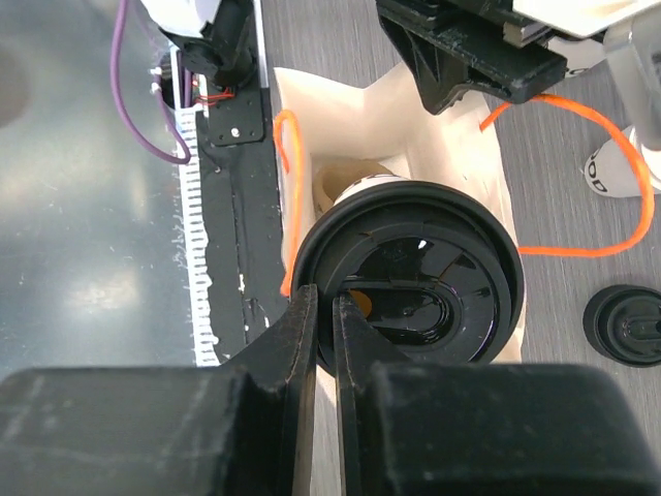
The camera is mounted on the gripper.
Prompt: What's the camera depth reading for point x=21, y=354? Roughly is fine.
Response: Approximately 545 mm

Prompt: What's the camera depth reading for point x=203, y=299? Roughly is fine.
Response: Approximately 519 mm

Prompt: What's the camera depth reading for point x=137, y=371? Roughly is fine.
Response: Approximately 34 mm

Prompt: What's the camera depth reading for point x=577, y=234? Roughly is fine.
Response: Approximately 478 mm

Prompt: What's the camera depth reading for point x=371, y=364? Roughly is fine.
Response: Approximately 78 mm

